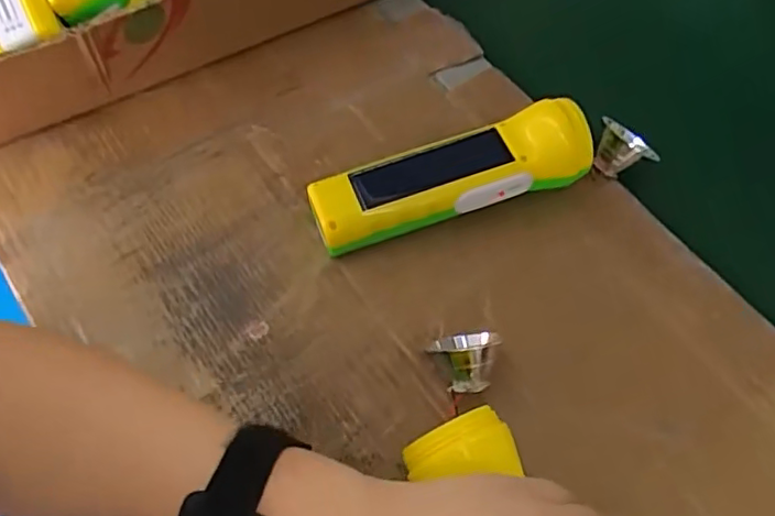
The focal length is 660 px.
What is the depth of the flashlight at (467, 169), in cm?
39.2
